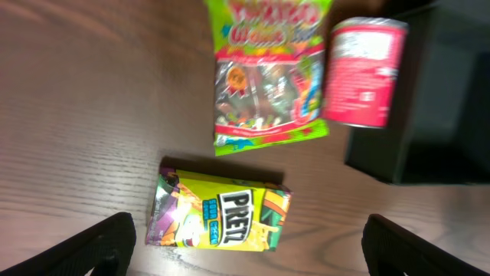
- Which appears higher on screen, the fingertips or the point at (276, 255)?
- The fingertips are higher in the photo.
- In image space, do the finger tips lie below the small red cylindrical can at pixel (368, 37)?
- Yes.
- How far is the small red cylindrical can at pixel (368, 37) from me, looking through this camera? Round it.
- The depth is 23 centimetres.
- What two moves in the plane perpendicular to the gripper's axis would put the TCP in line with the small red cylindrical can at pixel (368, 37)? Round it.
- I'd say 12 centimetres to the right and 5 centimetres up.
